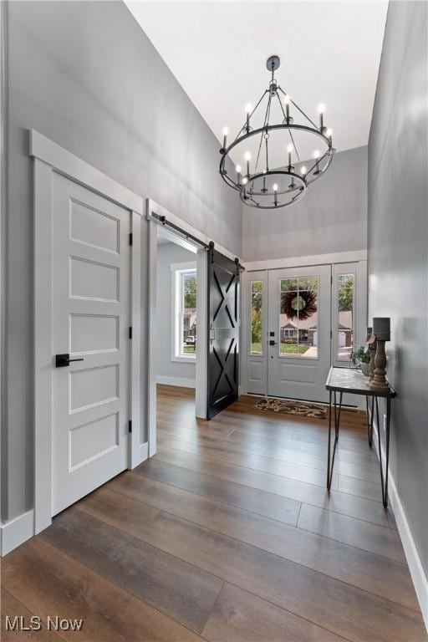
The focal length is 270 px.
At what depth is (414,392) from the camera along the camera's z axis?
1.54 m

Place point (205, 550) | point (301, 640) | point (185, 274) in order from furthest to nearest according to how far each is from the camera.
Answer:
point (185, 274) > point (205, 550) > point (301, 640)

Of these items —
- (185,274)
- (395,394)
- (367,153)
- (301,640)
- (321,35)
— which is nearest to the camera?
(301,640)

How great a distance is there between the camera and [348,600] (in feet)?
4.22

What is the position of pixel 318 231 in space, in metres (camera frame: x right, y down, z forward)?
(1.71, -1.48, 4.53)

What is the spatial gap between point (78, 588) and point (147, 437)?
1.31m

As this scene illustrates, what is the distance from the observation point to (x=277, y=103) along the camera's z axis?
11.0ft

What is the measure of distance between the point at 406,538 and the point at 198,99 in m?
4.49

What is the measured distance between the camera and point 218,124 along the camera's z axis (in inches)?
149

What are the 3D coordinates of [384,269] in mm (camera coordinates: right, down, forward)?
(1589, -478, 2555)

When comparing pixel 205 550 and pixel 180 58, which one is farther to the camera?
pixel 180 58

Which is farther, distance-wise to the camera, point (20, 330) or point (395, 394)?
point (395, 394)

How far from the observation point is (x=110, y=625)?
117cm

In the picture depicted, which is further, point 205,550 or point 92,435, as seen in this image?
point 92,435

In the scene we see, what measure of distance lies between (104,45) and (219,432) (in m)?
3.78

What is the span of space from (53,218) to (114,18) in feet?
6.11

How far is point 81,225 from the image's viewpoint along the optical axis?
2.01 metres

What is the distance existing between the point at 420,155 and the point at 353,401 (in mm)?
3614

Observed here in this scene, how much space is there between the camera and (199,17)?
8.01 feet

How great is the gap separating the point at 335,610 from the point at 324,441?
1.89 m

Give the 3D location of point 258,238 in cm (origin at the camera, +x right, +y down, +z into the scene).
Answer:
(81, -149, 498)

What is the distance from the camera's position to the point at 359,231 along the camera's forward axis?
14.0 feet

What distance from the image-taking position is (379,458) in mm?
2438
